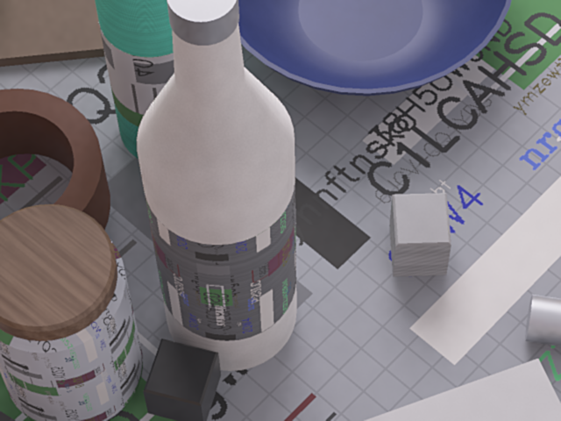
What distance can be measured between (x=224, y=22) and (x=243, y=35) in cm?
31.6

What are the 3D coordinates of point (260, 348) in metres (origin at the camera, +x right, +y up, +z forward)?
(-0.011, -0.077, 0.900)

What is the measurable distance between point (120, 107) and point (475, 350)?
0.251 m

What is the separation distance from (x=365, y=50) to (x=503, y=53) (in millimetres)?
88

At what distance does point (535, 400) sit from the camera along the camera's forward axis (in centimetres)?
87.0

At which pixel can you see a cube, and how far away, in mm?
[182,381], 877 mm

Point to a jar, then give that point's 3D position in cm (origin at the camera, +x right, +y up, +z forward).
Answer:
[65,317], at (-10.6, -5.3, 79.1)

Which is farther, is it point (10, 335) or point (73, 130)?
point (73, 130)

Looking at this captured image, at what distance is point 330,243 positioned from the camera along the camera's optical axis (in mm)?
956

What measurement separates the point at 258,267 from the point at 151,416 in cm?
13.6

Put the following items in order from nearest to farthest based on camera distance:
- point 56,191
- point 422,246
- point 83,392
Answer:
1. point 83,392
2. point 422,246
3. point 56,191

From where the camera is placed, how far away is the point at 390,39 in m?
1.024

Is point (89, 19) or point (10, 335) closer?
point (10, 335)

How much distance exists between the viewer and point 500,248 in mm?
953

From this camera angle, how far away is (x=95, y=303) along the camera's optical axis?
0.796 meters

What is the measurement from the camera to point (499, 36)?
102.9cm

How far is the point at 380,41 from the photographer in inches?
40.30

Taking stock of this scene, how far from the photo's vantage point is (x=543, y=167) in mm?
980

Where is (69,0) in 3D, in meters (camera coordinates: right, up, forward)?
(-0.136, 0.136, 1.038)
